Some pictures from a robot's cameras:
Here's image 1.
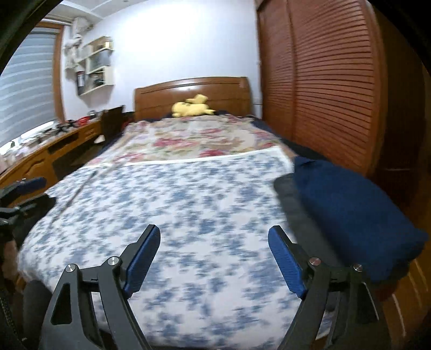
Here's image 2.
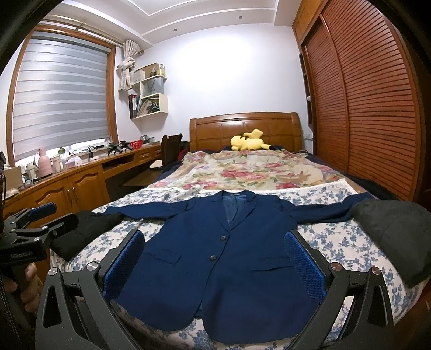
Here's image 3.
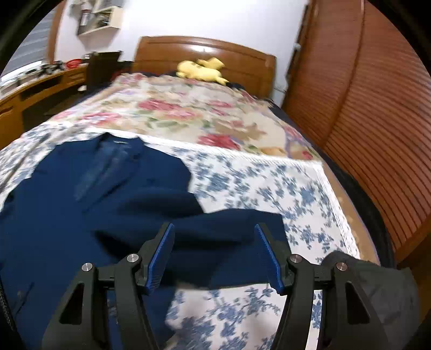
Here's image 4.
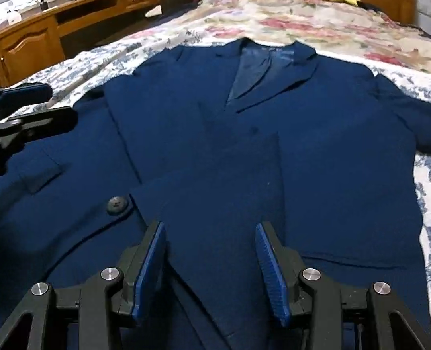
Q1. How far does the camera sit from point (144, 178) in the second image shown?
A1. Roughly 1.57 meters

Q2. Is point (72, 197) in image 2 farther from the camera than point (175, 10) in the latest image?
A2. No

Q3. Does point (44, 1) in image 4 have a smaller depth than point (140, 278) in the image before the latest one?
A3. No

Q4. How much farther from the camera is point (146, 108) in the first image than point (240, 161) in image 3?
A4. 1.43 meters

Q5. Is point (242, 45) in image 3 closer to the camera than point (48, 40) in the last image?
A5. No

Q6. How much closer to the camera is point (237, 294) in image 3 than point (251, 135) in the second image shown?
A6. 1.70 meters

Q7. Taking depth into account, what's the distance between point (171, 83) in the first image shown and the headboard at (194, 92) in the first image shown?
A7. Roughly 0.32 meters

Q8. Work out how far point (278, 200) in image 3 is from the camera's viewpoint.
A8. Roughly 0.34 meters

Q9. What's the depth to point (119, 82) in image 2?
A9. Roughly 1.53 meters

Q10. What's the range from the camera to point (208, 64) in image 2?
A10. Roughly 1.81 meters

